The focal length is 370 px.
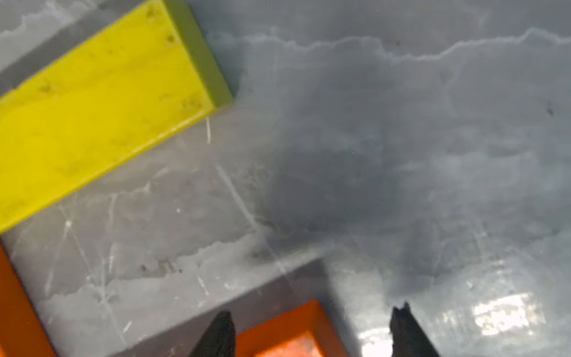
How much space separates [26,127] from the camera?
10.4cm

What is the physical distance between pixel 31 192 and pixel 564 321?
15.1cm

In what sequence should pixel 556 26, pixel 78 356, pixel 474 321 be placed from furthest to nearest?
pixel 78 356 → pixel 474 321 → pixel 556 26

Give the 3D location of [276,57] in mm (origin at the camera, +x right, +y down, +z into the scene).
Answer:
(-2, -32, 100)

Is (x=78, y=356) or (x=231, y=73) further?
(x=78, y=356)

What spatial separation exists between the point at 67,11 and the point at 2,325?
0.093m

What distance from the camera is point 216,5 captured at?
9.9 centimetres

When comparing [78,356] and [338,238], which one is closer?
[338,238]

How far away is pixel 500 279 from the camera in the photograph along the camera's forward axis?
103 millimetres

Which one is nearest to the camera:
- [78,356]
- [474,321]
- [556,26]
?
[556,26]

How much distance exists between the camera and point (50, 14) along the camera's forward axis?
0.365 ft

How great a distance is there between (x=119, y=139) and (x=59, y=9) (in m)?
0.046

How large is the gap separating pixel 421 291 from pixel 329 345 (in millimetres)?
30

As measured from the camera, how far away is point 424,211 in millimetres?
103

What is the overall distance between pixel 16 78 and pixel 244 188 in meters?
0.078

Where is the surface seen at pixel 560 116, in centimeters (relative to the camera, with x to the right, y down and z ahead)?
(7.1, -1.5, 8.8)

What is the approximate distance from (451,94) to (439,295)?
54 mm

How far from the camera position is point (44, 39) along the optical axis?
0.114 m

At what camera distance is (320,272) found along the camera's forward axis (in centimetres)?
11.4

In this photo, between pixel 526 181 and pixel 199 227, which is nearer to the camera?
pixel 526 181

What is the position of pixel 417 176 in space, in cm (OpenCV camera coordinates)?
(3.7, -0.1, 10.1)

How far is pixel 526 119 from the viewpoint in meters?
0.090

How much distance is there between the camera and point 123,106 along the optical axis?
9.6 cm
